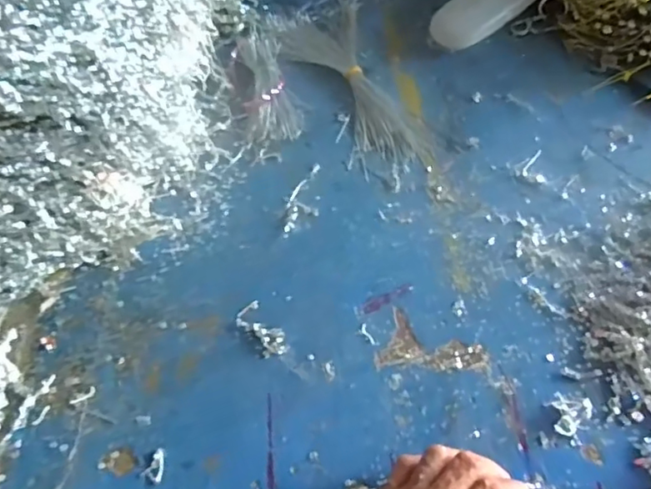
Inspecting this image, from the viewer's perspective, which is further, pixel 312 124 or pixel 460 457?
pixel 312 124

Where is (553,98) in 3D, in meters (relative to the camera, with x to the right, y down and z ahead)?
(0.239, -0.152, 0.573)

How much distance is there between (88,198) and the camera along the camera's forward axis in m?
0.502

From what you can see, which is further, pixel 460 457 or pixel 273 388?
pixel 273 388

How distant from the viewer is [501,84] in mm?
592

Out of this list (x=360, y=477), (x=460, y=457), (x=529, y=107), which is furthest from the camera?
(x=529, y=107)

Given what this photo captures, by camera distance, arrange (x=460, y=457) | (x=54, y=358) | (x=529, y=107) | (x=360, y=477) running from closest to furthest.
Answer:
1. (x=460, y=457)
2. (x=360, y=477)
3. (x=54, y=358)
4. (x=529, y=107)

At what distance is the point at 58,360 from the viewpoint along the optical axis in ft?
1.530

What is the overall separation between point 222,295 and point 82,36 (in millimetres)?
228

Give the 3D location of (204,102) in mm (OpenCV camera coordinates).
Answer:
(-125, -150, 606)

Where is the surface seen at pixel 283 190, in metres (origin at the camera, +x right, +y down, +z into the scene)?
(-0.038, -0.051, 0.540)

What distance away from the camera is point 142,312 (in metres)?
0.486

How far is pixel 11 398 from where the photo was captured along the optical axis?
448mm

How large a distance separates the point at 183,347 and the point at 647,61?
21.38 inches

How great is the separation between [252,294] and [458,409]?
18.8 cm

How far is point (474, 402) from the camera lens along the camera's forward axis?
420mm

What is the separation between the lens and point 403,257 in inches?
19.29

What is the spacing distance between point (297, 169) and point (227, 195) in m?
0.071

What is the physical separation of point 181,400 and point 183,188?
7.98 inches

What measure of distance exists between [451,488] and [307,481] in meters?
0.106

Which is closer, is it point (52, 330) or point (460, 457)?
point (460, 457)

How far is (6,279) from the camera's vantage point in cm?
49.3

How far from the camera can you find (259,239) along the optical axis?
51.4 centimetres
